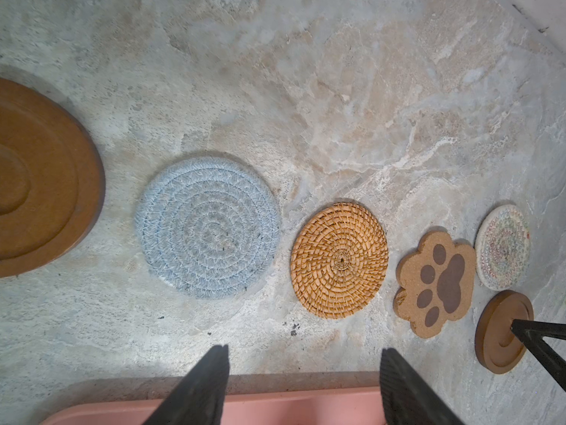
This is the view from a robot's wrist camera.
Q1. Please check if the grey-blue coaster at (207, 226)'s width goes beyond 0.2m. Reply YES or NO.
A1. NO

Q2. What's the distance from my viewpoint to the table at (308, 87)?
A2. 0.220m

